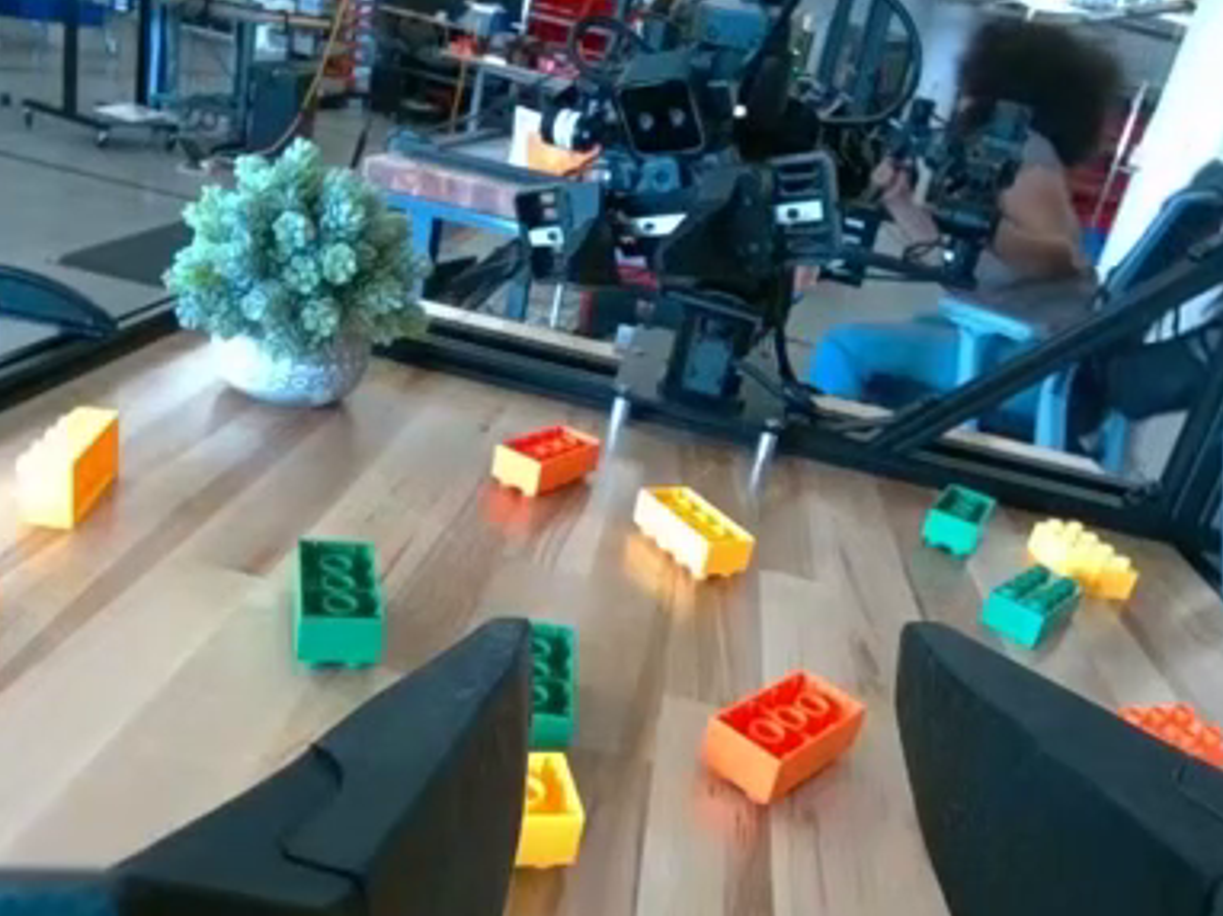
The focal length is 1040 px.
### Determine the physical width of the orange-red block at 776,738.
3.8 centimeters.

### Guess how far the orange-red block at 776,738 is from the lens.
39.2 centimeters.

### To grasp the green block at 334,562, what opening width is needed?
3.2 centimeters.

